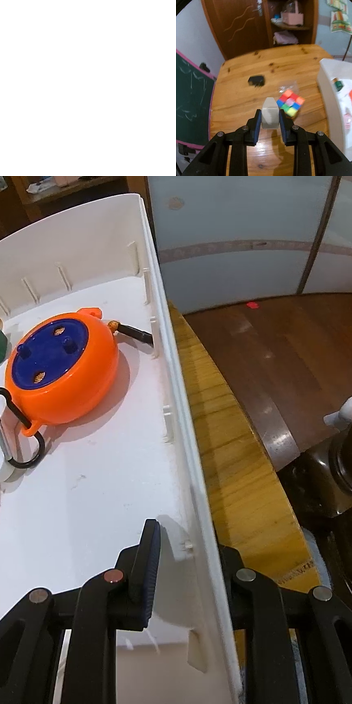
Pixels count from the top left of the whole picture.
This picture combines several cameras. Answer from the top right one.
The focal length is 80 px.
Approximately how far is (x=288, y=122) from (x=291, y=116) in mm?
98

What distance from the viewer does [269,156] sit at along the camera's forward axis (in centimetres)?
16.8

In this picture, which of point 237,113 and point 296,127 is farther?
point 237,113

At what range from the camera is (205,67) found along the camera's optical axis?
494mm

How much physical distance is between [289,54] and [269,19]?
3.311 feet

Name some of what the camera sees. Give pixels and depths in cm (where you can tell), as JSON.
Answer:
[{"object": "wooden table", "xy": [242, 95], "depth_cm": 30.3}, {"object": "pale grey rectangular block", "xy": [269, 115], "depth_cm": 11.8}, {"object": "multicoloured puzzle cube", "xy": [289, 102], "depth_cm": 19.3}, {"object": "clear plastic box", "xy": [288, 85]}, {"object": "chalkboard", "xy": [181, 95]}, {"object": "black plug adapter", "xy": [256, 80], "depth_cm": 29.8}]

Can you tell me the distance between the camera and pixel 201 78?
0.463 metres

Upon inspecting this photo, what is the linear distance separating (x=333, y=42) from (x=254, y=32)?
1.156 m

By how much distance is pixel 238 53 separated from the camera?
136.2 cm

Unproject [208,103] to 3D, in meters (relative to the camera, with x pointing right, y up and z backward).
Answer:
(-0.371, -0.097, -0.456)

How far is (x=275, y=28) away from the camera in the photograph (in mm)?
1069

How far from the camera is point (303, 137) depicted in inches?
2.27

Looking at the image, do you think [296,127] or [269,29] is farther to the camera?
[269,29]

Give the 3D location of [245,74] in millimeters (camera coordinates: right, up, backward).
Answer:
(-86, 62, -368)

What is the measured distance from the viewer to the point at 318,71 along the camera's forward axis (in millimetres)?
305

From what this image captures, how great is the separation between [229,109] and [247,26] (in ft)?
4.134

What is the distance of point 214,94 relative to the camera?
336mm

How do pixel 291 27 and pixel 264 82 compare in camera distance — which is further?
pixel 291 27
